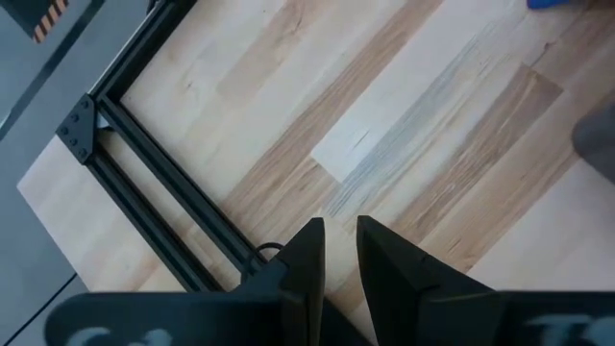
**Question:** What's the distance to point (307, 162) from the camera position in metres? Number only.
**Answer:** 0.310

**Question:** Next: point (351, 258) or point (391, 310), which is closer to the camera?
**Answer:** point (391, 310)

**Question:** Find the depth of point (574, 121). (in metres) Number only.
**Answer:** 0.256

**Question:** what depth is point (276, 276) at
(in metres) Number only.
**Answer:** 0.064

